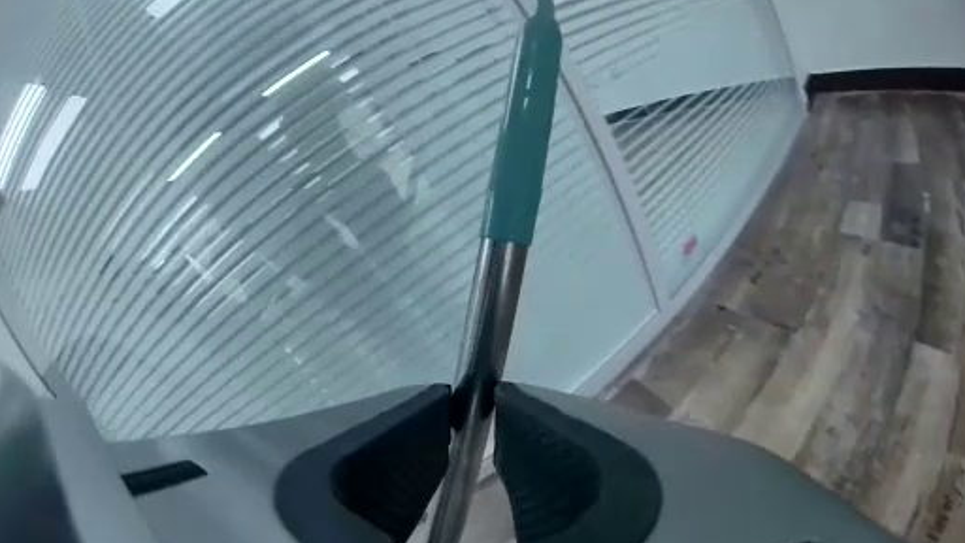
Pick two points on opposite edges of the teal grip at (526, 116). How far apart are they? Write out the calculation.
True size ≈ 1.8 cm
Edge pixels: (505, 113), (552, 121)
Size in the image = √((552 - 505)² + (121 - 113)²) = 48 px
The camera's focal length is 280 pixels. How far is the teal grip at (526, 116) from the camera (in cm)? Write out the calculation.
Depth = focal length · true size / size in the image = 280 · 1.8 / 48 = 10.5 cm
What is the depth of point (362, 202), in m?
0.330
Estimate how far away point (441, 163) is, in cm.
34.9
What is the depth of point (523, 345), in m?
0.434
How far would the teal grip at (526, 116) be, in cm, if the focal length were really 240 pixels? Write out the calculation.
Depth = focal length · true size / size in the image = 240 · 1.8 / 48 = 9.0 cm
